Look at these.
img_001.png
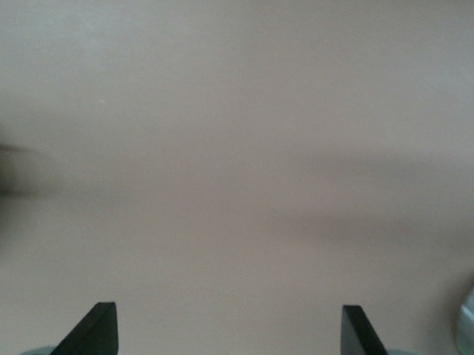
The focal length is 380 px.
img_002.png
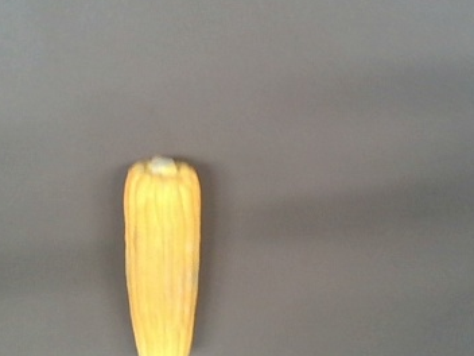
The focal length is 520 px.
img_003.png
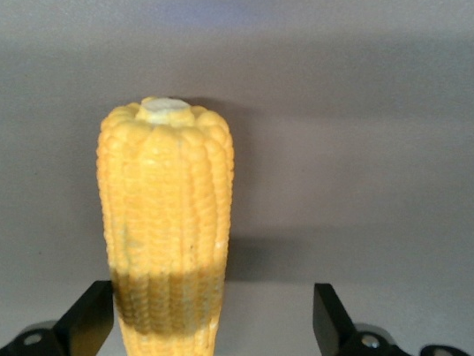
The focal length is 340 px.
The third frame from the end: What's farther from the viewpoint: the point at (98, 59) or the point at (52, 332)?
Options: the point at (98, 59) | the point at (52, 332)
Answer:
the point at (52, 332)
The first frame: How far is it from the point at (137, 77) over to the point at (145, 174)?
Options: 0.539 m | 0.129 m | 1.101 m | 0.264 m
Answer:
0.129 m
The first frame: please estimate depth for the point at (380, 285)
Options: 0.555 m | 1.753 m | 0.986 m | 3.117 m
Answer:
0.555 m
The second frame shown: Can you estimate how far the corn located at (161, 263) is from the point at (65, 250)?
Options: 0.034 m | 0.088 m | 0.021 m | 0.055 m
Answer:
0.088 m
